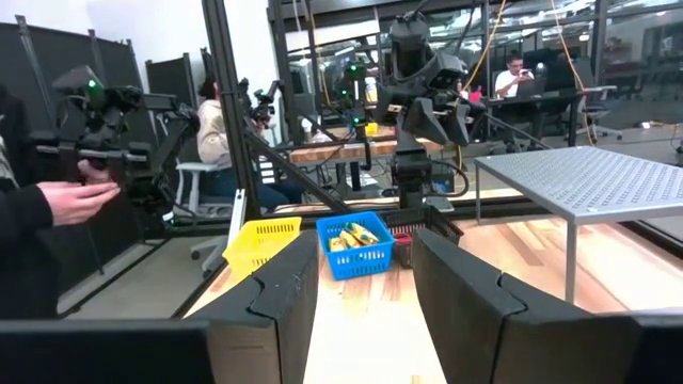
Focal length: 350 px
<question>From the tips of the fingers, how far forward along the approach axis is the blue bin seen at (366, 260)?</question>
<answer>14.9 inches ahead.</answer>
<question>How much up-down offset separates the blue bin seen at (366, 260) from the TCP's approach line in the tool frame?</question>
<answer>Just 9.5 inches down.</answer>
